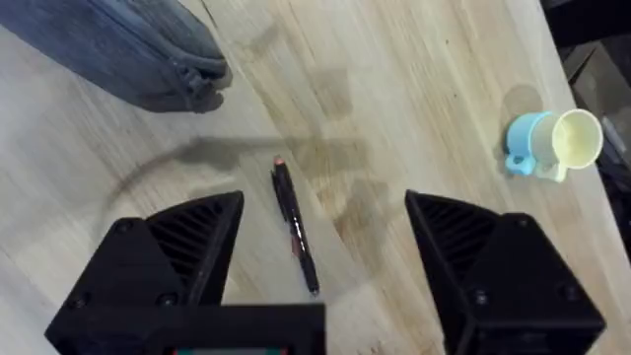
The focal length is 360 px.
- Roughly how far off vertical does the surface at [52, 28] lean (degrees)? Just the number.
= 39
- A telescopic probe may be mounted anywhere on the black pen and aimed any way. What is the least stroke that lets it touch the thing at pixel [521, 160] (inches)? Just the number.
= 8.5
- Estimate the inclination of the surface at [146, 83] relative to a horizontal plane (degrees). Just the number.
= 63
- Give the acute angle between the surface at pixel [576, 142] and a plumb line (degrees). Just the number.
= 56
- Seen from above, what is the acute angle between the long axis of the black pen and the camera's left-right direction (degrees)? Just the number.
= 75
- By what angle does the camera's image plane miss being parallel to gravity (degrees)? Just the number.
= 73
